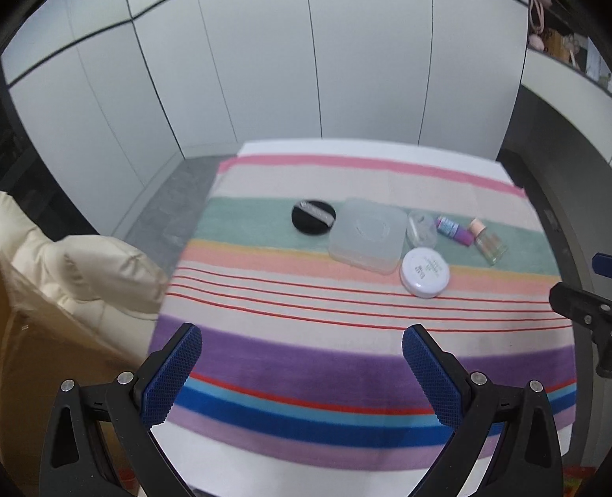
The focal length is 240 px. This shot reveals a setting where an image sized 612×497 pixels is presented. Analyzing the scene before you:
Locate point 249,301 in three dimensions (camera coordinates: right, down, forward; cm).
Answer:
(-5.9, 5.5, 24.4)

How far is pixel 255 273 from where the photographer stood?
0.264 meters

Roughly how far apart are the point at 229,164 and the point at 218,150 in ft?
3.396

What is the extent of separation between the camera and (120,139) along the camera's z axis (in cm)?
83.5

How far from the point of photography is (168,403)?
66 mm

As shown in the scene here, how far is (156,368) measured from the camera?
6.7cm

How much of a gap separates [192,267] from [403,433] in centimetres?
29.1

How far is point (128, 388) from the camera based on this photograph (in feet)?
0.174

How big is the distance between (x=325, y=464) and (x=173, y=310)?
0.739 feet

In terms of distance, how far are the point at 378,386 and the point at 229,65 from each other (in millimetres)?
1238

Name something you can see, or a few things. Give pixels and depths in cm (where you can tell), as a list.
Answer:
- brown cardboard box [35, 369]
- black round puff [311, 220]: 28.6 cm
- white round jar [424, 272]: 22.9 cm
- clear square plastic box [367, 234]
- purple tube [455, 230]: 25.7 cm
- pink cap [477, 227]: 25.2 cm

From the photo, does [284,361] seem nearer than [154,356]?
No

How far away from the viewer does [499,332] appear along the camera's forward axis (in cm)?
19.1

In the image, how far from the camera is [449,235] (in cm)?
26.7

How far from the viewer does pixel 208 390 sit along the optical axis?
189 mm

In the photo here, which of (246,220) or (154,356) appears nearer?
(154,356)

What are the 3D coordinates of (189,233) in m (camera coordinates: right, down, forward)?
(-0.504, -0.070, 0.960)
